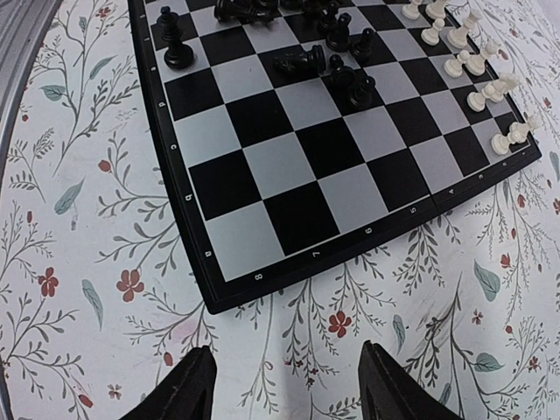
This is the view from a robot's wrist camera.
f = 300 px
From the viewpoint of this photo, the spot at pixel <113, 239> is 16.0 cm away.
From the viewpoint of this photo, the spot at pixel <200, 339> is 15.1 cm away.
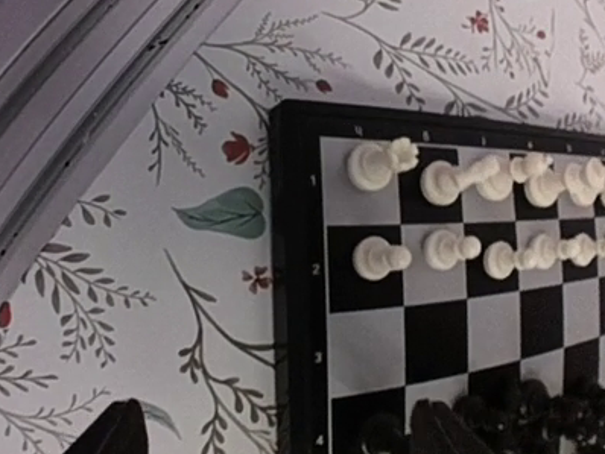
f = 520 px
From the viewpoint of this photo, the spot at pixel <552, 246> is 22.1 cm away.
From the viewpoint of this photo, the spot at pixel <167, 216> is 18.2 cm away.
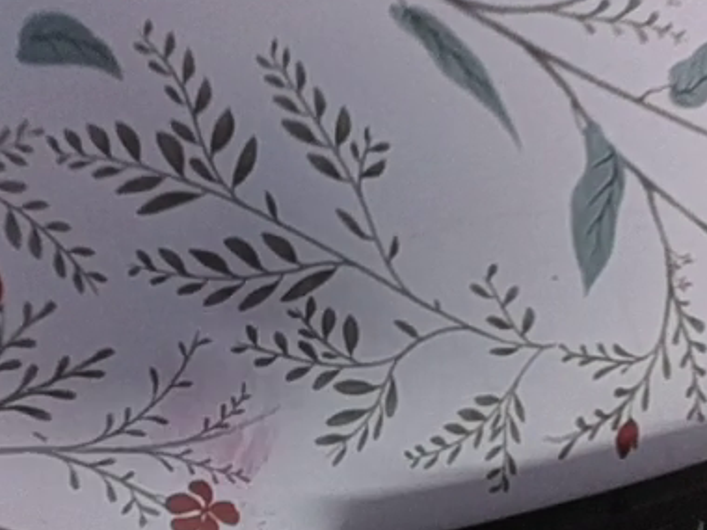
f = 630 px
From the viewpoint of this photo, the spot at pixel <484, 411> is 14.0 cm away.
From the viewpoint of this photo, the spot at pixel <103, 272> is 11.8 cm away.
